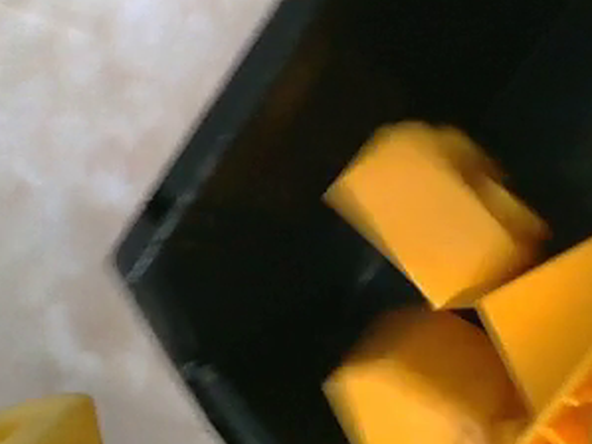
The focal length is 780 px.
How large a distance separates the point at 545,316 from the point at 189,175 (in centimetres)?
7.1

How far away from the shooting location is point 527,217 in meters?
0.164

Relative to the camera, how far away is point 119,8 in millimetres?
289

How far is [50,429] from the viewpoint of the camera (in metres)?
0.084

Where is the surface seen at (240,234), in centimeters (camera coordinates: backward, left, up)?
(-15.9, 1.1, -0.2)

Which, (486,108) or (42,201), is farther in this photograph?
(42,201)

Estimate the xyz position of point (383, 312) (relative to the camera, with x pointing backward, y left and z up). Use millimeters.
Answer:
(-196, -22, -22)

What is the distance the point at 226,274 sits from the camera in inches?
6.45

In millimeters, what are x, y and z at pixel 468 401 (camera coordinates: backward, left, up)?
(-154, -34, -35)

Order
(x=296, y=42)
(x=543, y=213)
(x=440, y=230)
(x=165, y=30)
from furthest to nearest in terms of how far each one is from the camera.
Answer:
1. (x=165, y=30)
2. (x=543, y=213)
3. (x=440, y=230)
4. (x=296, y=42)

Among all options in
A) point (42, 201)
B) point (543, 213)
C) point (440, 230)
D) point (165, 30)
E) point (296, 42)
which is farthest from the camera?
point (42, 201)

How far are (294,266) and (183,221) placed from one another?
0.038 meters

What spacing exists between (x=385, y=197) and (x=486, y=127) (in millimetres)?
47

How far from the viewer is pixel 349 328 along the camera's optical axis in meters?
0.204

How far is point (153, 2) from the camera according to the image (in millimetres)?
278

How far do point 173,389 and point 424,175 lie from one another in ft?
0.435

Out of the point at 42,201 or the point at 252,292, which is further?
the point at 42,201

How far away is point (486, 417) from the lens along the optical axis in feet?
0.497

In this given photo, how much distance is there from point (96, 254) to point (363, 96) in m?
0.158

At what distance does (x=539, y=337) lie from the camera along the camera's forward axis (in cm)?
14.4

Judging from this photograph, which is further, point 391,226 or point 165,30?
point 165,30

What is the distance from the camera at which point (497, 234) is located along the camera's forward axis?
0.150m
